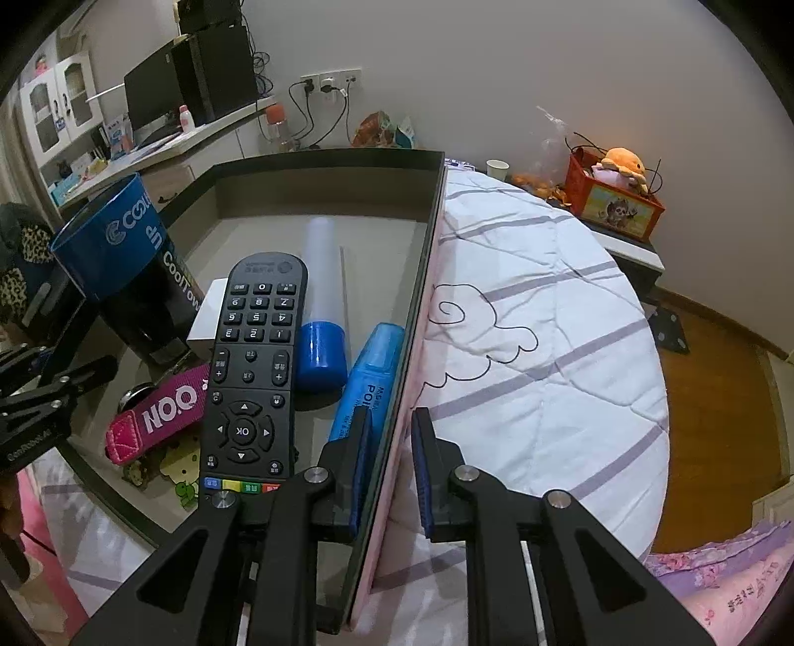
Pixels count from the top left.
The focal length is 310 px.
Toward the small blue cap at x=321, y=360, the plush toy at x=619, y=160 must move in the image in this vertical direction: down.
In image terms, the vertical direction the plush toy must move to reach the black remote control is down.
To reach the black remote control, the plush toy would have to move horizontally in the image, toward the left.
If the robot picked up the plush toy, it would carry it to the small blue cap at x=321, y=360 by moving it to the left in the frame.
depth from camera, the plush toy vs the small blue cap at x=321, y=360: farther
